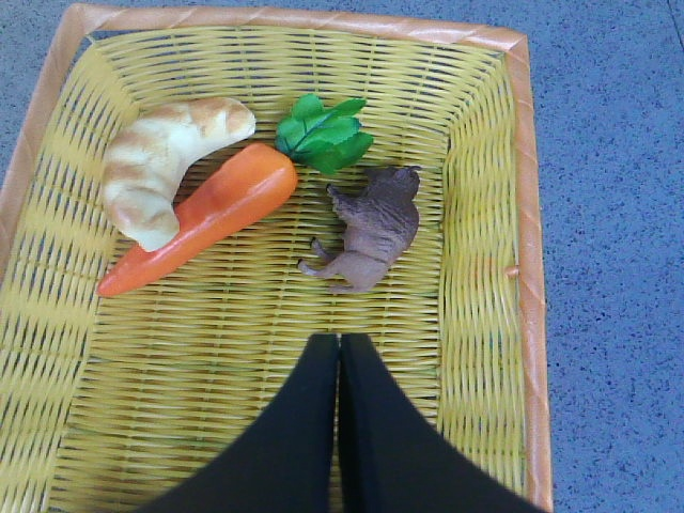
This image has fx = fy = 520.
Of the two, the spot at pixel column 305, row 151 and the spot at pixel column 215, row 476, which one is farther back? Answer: It's the spot at pixel column 305, row 151.
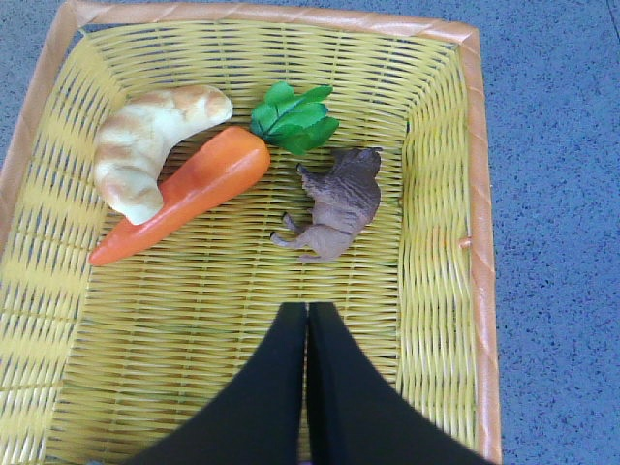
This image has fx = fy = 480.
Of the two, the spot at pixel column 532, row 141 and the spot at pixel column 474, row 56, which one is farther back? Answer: It's the spot at pixel column 532, row 141.
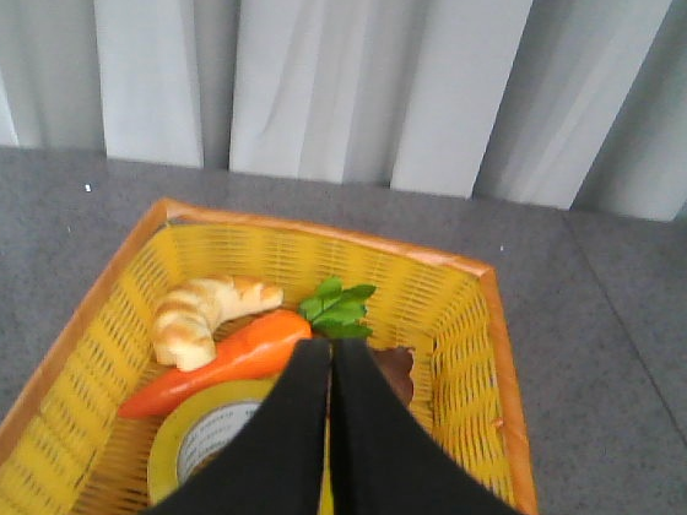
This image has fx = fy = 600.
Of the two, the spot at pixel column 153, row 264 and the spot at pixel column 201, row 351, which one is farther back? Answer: It's the spot at pixel column 153, row 264.
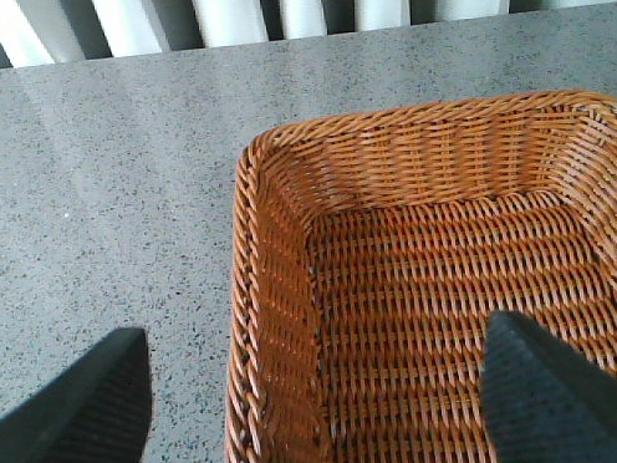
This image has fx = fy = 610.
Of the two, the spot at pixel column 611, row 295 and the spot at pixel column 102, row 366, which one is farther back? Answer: It's the spot at pixel column 611, row 295.
